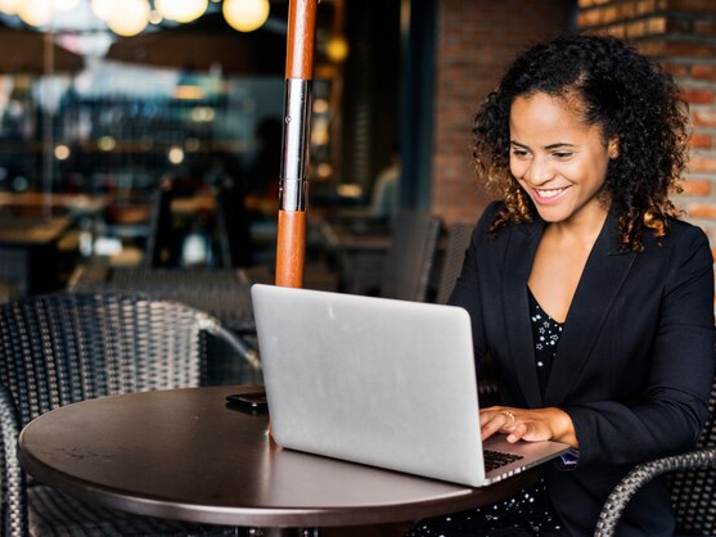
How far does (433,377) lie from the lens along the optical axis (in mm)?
1747

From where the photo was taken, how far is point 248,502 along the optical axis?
1.76m

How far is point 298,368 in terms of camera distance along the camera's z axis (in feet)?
6.30

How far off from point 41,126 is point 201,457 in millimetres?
7634

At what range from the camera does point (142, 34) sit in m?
9.18

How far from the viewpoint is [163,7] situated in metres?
8.88

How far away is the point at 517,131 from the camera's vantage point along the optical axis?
2.43m

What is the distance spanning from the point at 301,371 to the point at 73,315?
1.40 m

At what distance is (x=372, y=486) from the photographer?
1843 millimetres

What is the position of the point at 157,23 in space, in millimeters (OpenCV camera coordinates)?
(-1507, -1840, 9206)

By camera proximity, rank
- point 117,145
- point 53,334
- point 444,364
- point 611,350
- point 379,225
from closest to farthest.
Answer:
point 444,364 < point 611,350 < point 53,334 < point 379,225 < point 117,145

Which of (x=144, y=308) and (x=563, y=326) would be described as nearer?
(x=563, y=326)

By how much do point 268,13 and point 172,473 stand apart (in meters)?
7.55

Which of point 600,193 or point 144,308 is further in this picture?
point 144,308

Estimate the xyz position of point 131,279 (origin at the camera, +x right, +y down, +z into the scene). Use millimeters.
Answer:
(-867, 42, 4698)

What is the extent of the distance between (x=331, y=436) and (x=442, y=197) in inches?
249

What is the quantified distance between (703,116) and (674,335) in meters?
2.14

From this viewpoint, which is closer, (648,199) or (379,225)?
(648,199)

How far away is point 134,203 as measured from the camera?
371 inches

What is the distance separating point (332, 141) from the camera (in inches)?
386

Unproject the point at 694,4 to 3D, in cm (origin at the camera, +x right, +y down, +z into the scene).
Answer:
(116, -91, 420)

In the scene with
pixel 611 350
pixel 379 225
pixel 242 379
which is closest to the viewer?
pixel 611 350

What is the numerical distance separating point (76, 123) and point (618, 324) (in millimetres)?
7402
